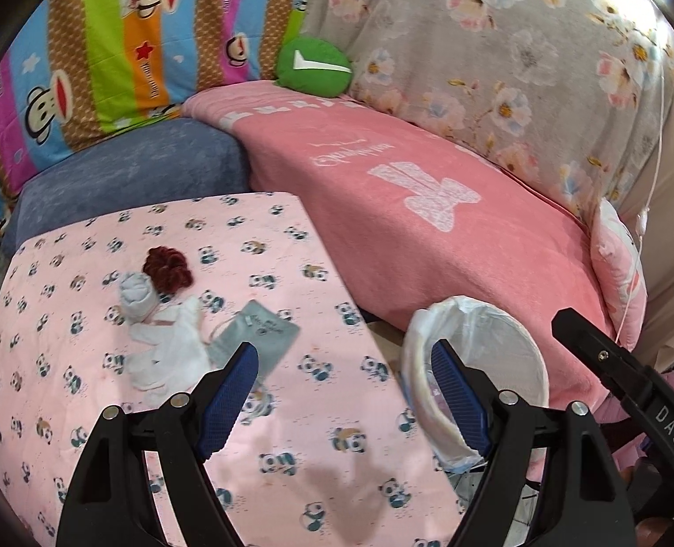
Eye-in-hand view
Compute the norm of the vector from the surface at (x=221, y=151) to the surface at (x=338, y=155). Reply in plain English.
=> roughly 0.341 metres
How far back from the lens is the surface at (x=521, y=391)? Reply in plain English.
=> I'd say 0.341 metres.
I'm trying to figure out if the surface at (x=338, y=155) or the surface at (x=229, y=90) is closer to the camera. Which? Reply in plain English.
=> The surface at (x=338, y=155) is nearer the lens.
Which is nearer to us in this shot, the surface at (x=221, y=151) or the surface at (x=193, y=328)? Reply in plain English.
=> That would be the surface at (x=193, y=328).
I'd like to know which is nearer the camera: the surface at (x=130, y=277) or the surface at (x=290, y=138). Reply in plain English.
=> the surface at (x=130, y=277)
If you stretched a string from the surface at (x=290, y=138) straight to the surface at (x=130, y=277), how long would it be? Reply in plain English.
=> It's about 0.490 metres.
